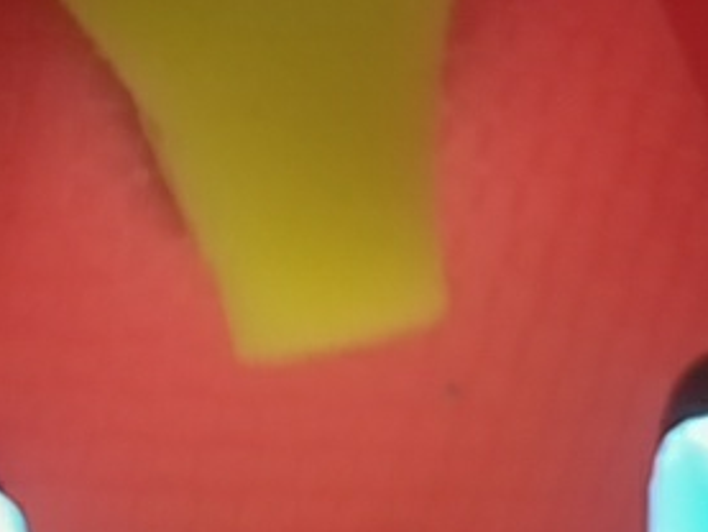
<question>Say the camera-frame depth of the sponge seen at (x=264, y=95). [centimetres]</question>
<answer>12.0 cm</answer>
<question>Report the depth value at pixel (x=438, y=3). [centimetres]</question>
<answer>12.1 cm</answer>
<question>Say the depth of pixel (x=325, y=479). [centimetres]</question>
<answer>14.9 cm</answer>
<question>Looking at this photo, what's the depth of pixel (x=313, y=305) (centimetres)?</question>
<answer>13.5 cm</answer>
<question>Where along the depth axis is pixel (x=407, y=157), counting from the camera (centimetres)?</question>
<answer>13.0 cm</answer>
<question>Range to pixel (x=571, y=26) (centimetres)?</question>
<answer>13.0 cm</answer>
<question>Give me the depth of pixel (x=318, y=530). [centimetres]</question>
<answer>15.1 cm</answer>
